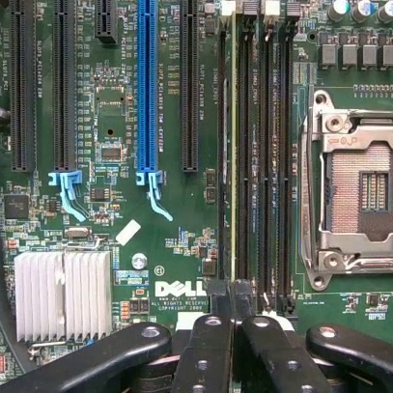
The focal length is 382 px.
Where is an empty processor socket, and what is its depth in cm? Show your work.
Position in the image: (374, 184)
Edges: (371, 110), (374, 272)
Apparent size = sqrt((374 - 371)**2 + (272 - 110)**2) = 162 px
True size ~ 8.3 cm
Depth = focal length * true size / apparent size = 382 * 8.3 / 162 = 19.6 cm
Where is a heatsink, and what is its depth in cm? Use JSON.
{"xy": [61, 294], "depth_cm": 18.5}
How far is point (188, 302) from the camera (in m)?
0.196
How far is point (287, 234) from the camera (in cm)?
19.3
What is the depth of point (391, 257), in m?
0.195
